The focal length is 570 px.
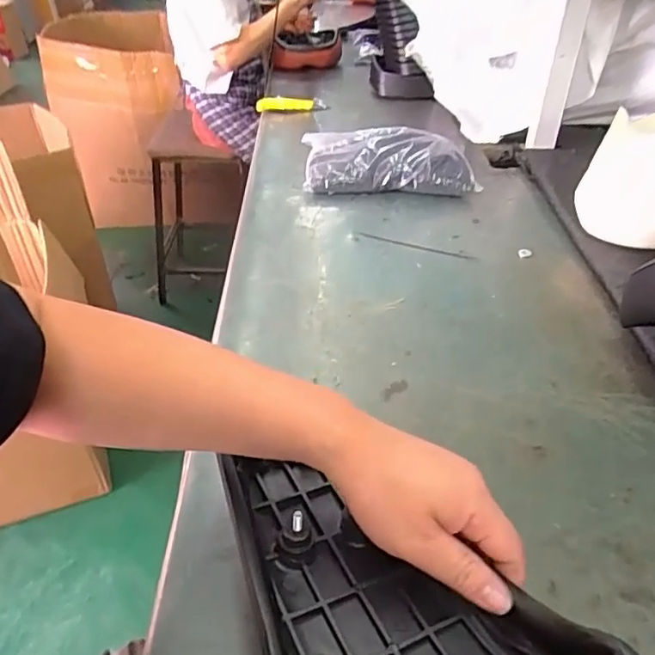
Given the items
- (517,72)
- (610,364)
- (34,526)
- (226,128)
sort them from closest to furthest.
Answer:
(610,364) → (517,72) → (34,526) → (226,128)

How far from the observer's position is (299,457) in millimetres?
355

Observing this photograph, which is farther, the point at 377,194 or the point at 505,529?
the point at 377,194

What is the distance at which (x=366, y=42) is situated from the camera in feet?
5.179

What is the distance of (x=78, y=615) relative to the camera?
116.4cm

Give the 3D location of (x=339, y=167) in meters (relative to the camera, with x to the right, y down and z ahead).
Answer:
(0.019, -0.261, 0.923)

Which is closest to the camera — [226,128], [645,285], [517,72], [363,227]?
[645,285]

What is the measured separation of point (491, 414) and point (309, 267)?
1.038ft

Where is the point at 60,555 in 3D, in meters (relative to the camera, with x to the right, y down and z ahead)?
(-0.590, 0.505, 1.255)

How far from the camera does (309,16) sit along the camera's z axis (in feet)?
4.929

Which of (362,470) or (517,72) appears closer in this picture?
(362,470)

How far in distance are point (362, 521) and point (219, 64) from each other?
1.448 metres

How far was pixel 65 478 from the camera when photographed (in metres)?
1.267

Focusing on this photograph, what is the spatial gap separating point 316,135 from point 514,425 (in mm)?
710

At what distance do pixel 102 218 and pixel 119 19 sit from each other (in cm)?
79.6

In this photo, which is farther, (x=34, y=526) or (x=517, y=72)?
(x=34, y=526)

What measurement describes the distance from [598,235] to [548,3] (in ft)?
1.403

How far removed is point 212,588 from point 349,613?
0.117 m

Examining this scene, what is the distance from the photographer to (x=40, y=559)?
1.256m

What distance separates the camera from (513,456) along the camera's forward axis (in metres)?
0.513

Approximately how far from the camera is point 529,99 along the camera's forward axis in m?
1.090

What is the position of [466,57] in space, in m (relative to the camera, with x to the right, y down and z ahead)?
(0.235, -0.457, 0.960)

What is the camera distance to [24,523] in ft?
4.300
